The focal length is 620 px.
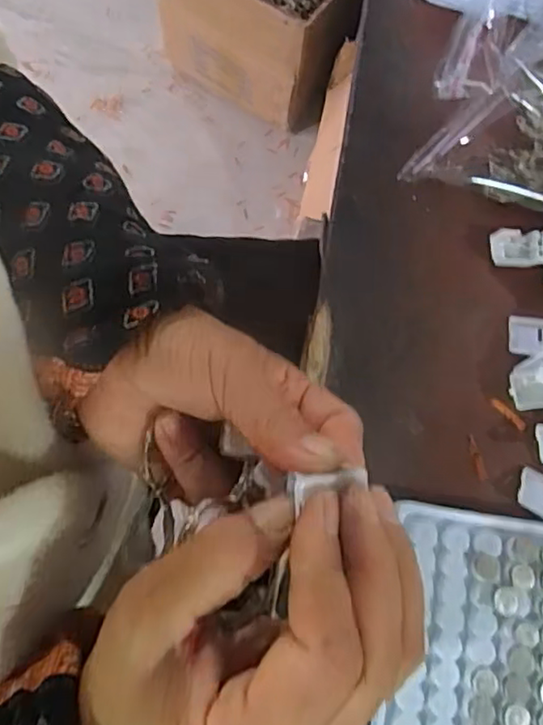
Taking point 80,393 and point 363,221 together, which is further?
point 363,221

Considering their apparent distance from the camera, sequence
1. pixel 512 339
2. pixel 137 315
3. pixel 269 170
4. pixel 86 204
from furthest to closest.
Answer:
pixel 269 170 > pixel 512 339 > pixel 86 204 > pixel 137 315

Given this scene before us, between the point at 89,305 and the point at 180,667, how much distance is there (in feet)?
0.42

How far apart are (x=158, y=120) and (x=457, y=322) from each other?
3.077 ft

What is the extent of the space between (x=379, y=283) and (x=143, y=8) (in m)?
1.02

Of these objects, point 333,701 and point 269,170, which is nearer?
point 333,701

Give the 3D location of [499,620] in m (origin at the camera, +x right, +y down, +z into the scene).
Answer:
(0.108, 0.117, 0.313)

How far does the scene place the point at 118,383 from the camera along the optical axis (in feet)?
0.81

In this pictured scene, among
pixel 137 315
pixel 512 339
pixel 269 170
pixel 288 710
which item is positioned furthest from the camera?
pixel 269 170

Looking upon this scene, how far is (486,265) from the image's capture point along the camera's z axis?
1.139ft

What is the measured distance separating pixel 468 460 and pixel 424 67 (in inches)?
9.24

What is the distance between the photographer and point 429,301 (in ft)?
1.14

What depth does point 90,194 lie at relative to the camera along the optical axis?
0.871ft

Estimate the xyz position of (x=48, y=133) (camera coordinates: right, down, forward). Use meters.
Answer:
(-0.108, -0.112, 0.286)

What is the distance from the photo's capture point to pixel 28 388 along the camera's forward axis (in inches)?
9.91

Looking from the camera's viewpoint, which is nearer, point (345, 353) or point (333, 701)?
point (333, 701)

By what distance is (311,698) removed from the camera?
18.3 centimetres

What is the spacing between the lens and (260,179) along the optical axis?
1092mm

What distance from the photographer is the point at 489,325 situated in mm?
345

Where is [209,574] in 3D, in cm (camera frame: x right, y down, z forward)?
(-1.9, 6.3, 20.5)

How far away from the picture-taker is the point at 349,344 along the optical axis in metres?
0.34

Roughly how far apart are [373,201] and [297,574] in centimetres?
22.7

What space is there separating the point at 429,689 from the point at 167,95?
106.8cm
